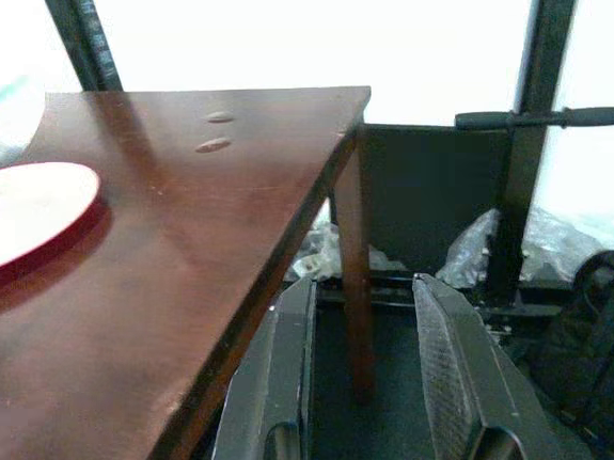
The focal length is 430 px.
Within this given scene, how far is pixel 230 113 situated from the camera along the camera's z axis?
58.5cm

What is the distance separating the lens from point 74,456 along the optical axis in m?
0.205

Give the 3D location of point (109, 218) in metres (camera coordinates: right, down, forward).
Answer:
(-0.177, -0.011, 0.391)

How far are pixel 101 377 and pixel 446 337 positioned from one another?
0.741ft

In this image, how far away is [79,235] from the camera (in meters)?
0.364

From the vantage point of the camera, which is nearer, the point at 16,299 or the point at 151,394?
the point at 151,394

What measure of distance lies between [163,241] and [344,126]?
25.1 centimetres

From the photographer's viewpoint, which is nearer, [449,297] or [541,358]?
[449,297]

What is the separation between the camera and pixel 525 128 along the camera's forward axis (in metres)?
0.739

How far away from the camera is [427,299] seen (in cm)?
9.4

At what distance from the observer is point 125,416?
0.220m

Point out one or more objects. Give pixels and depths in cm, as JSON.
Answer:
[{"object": "leg", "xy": [352, 280], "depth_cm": 72.4}]

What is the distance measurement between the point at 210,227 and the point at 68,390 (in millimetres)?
157

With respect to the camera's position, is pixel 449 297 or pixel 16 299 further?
pixel 16 299

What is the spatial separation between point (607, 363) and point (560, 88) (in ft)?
1.581

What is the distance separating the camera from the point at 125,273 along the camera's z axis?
12.73 inches

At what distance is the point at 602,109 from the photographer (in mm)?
684

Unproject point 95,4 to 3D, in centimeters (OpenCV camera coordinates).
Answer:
(-42.6, -45.4, 87.9)
